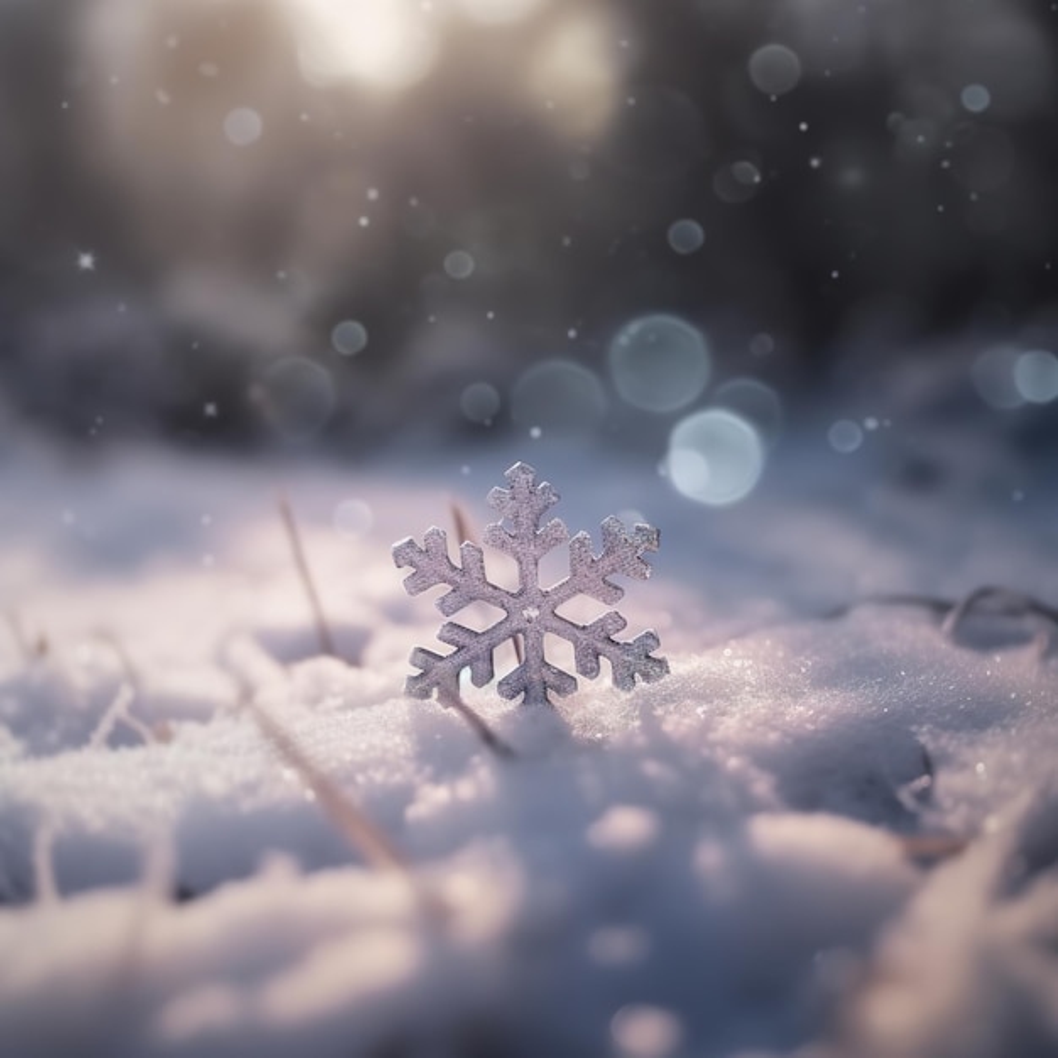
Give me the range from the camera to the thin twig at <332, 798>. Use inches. About 7.1 inches
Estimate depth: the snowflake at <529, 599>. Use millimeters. About 207 millimeters
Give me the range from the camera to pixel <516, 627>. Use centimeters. About 20.8 centimeters
